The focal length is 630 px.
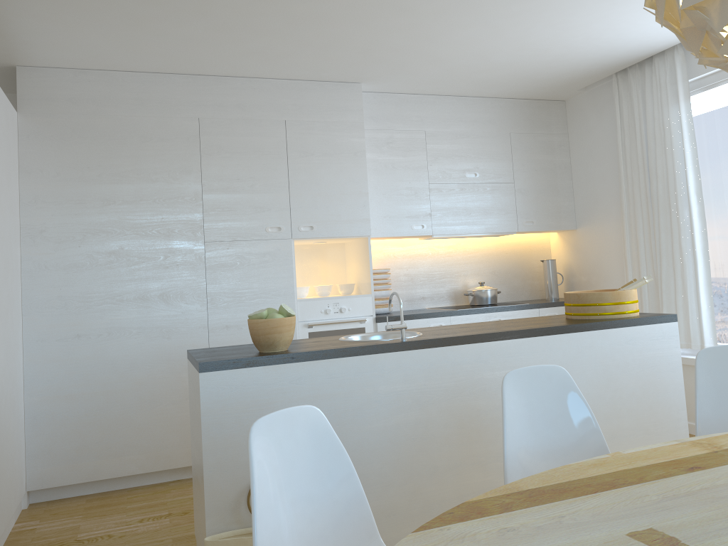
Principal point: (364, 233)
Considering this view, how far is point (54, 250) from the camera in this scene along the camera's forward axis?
3.92 meters

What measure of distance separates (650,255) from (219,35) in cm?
338

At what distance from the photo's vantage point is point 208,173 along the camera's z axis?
14.1 feet

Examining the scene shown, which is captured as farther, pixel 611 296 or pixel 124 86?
pixel 124 86

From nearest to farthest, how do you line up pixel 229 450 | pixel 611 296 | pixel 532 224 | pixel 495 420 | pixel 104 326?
1. pixel 229 450
2. pixel 495 420
3. pixel 611 296
4. pixel 104 326
5. pixel 532 224

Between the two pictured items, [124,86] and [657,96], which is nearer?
[124,86]

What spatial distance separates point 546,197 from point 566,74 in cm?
110

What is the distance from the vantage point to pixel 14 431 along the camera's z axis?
3476 millimetres

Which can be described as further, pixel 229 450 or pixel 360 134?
pixel 360 134

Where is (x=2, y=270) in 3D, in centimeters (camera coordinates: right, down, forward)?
(-190, 20, 331)

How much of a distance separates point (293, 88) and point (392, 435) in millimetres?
2745

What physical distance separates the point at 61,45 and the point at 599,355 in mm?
3422

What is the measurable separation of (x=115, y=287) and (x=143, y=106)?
1.21 meters

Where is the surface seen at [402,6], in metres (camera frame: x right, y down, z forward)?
(0.21, -1.24, 3.44)

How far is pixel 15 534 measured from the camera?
11.0 feet

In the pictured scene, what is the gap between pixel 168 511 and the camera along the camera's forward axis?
3.54 metres

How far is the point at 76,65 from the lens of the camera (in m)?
4.00

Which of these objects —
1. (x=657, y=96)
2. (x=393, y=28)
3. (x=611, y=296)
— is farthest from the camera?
(x=657, y=96)

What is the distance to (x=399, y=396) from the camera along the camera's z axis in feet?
8.83

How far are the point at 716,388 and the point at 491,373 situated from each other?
0.90m

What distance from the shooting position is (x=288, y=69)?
4330 millimetres

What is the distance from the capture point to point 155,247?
13.5 feet

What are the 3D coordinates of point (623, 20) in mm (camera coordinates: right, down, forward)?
(1584, -1299, 3835)
